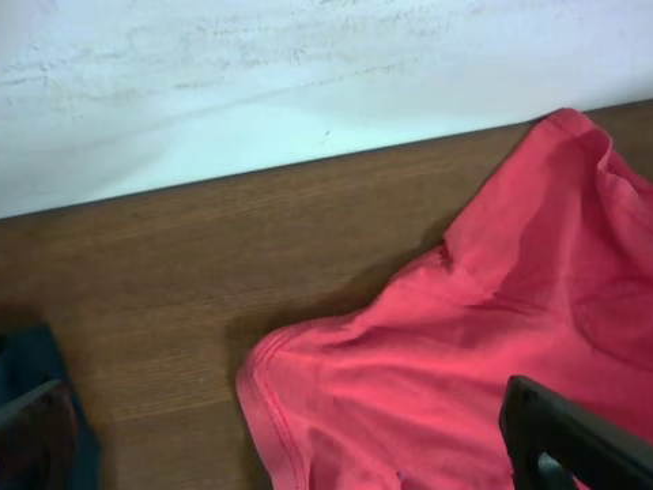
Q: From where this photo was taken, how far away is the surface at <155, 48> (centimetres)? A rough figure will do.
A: 18 centimetres
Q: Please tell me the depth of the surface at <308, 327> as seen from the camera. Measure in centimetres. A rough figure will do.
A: 27 centimetres
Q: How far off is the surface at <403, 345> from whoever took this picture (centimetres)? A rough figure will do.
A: 28 centimetres
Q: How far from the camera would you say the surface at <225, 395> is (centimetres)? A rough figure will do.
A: 28 centimetres
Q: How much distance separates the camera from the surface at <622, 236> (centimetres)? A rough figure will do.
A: 31 centimetres
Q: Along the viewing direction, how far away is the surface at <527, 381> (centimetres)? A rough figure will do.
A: 9 centimetres
